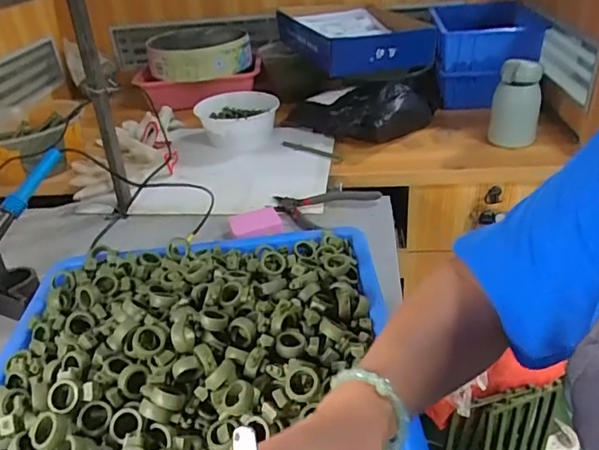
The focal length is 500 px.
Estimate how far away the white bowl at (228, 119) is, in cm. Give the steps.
Edge pixels: (193, 108), (278, 108)
Real size ≈ 18.2 cm
Size in the image = 278 − 193 = 85 px
Distance from the camera = focal length × real size ÷ size in the image = 500 × 18.2 ÷ 85 = 107.1 cm
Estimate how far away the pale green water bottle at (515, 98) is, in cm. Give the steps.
Edge pixels: (523, 59), (511, 149)
Real size ≈ 16.1 cm
Size in the image = √((523 − 511)² + (149 − 59)²) = 91 px
Distance from the camera = focal length × real size ÷ size in the image = 500 × 16.1 ÷ 91 = 88.5 cm
